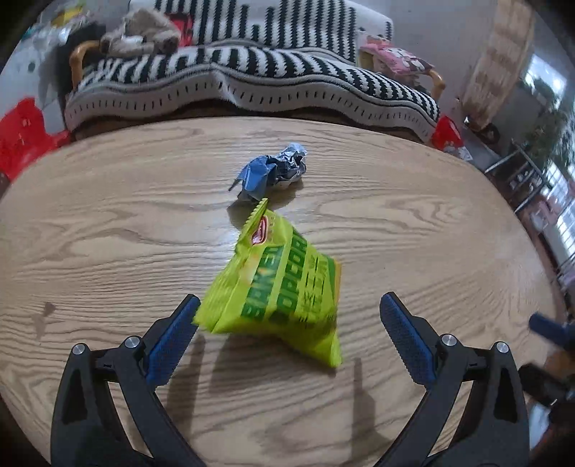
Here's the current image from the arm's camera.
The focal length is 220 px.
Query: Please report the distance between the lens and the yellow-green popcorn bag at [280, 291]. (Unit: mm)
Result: Looks like 96 mm.
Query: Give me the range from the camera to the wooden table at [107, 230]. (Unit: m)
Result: Around 0.147 m.
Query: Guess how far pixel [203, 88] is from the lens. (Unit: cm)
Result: About 54.8 cm from the camera.
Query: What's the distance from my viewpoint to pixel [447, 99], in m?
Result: It's about 1.436 m away.
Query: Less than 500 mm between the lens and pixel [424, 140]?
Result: Nope.
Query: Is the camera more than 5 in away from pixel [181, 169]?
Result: Yep.
